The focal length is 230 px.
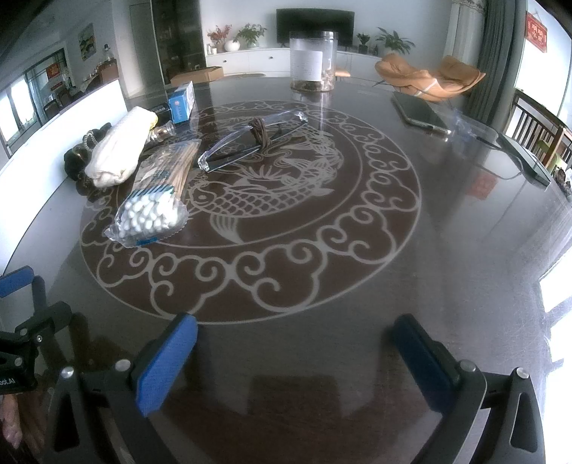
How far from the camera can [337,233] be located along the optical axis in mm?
147

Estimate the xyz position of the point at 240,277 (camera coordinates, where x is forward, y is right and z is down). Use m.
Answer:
(0.129, -0.026, 0.026)

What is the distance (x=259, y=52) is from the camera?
2.198 meters

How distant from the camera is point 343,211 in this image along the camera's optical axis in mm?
160

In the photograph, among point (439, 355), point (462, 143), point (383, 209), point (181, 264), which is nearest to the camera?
point (439, 355)

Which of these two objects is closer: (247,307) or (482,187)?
(247,307)

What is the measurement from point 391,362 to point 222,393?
0.085 metres

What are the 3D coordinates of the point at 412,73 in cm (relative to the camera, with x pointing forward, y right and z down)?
(126.5, 94.8, -124.2)

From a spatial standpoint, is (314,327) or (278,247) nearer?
(314,327)

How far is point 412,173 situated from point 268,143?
0.143m

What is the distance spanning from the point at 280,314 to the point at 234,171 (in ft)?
0.435

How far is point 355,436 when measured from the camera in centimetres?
7.1

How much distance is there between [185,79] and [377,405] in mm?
3294

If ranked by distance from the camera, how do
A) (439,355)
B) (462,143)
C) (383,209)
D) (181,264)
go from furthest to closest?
(462,143)
(383,209)
(181,264)
(439,355)

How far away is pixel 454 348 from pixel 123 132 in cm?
33.1

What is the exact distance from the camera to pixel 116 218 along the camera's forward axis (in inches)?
5.35

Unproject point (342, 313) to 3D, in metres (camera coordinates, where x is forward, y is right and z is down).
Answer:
(0.113, 0.029, 0.043)

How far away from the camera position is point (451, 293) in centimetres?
11.5

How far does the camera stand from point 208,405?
0.083 meters

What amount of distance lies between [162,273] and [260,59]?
3.057 metres

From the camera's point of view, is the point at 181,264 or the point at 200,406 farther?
the point at 181,264

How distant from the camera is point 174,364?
7.7 centimetres

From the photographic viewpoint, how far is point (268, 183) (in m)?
0.182
